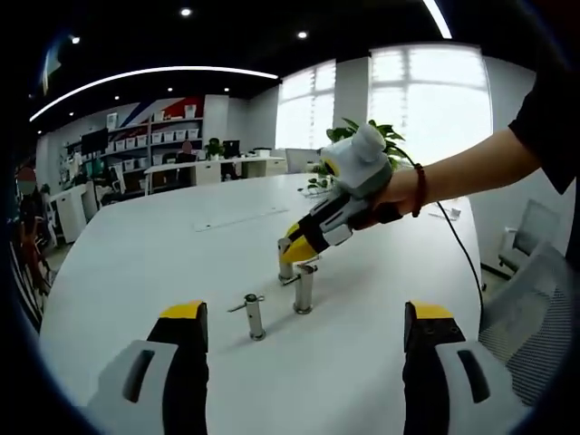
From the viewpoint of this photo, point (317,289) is 10.7 inches away.
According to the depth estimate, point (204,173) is 101.5 inches from the camera.
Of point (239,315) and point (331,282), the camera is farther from point (331,282).
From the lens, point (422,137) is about 75.2 inches away.
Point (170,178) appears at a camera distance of 148.0 inches.
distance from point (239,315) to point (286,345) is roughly 2.9 inches
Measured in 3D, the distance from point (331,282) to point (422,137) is 97.5 inches.
